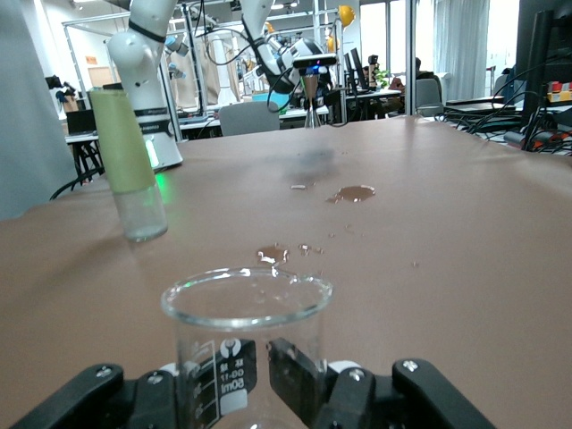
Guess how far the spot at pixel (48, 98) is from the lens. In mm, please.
1737 millimetres, roughly.
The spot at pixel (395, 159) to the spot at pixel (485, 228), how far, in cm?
It comes to 45.1 centimetres.
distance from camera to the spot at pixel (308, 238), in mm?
That's 507 millimetres.
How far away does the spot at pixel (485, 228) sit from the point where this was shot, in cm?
The spot at pixel (485, 228) sits about 47.2 centimetres away.
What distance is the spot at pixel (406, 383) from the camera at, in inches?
3.8 inches, roughly.
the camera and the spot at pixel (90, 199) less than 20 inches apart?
no
